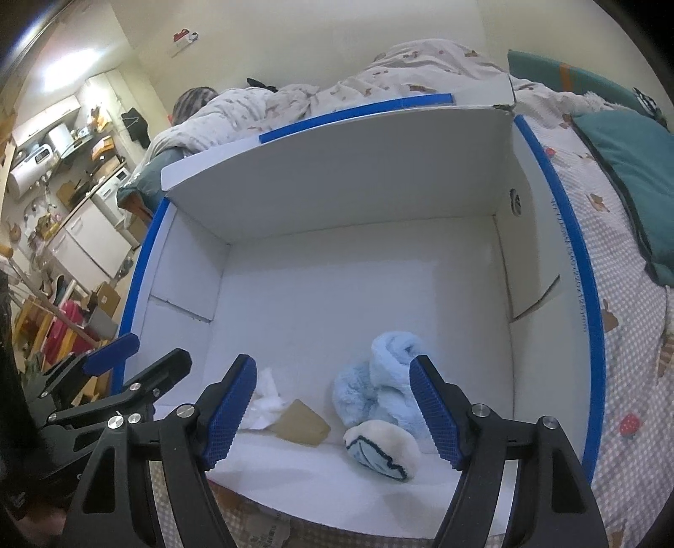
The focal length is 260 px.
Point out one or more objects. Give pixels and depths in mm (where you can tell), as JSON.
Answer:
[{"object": "checked bedspread", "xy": [623, 295]}, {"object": "blue plush toy", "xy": [386, 387], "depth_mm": 156}]

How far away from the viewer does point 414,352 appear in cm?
16.7

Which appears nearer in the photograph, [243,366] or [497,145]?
[243,366]

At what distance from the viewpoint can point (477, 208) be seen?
210 millimetres

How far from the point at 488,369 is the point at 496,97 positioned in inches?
8.49

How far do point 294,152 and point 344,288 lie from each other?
132 millimetres

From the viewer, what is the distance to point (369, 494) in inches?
4.15

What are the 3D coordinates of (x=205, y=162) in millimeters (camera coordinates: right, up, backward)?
(-171, 172, -281)

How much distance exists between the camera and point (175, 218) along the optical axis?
245mm

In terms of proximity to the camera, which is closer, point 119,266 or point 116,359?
point 116,359

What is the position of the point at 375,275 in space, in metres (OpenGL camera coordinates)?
(0.038, 0.016, -0.240)

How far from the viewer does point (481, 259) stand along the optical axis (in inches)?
8.14

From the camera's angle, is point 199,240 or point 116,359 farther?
point 199,240

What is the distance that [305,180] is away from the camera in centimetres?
21.2

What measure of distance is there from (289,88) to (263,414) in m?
1.462

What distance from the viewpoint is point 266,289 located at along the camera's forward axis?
0.921ft

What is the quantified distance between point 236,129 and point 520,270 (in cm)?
96.2

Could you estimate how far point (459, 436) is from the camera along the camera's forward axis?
63 millimetres
